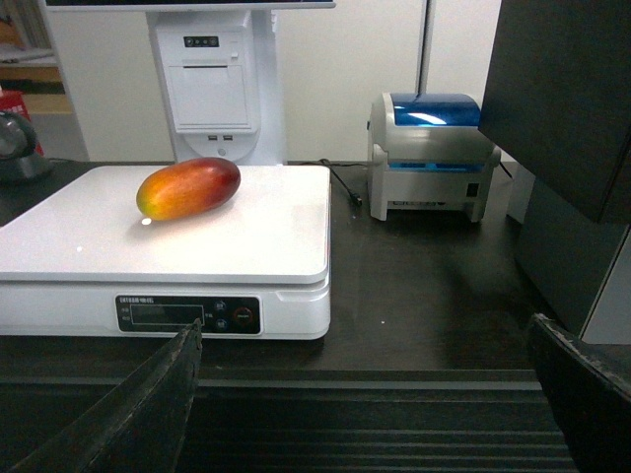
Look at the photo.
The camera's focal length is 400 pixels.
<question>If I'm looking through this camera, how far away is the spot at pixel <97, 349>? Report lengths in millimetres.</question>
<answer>381 millimetres</answer>
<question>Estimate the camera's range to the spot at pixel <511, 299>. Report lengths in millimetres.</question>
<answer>450 millimetres</answer>
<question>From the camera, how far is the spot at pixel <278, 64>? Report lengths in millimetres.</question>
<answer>609 millimetres</answer>
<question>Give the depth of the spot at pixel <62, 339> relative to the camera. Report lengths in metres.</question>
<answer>0.390 metres</answer>
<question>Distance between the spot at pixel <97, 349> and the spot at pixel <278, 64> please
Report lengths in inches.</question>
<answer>18.4 inches</answer>
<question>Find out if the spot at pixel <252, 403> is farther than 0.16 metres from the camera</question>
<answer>yes</answer>
